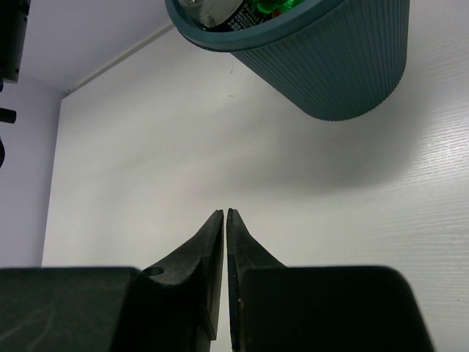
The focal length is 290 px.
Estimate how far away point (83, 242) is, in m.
0.690
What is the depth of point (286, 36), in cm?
20.8
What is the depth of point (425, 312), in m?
0.312
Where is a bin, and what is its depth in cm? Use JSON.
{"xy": [333, 55], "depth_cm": 24.9}
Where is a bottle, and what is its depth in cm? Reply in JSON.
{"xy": [217, 15], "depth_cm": 26.1}
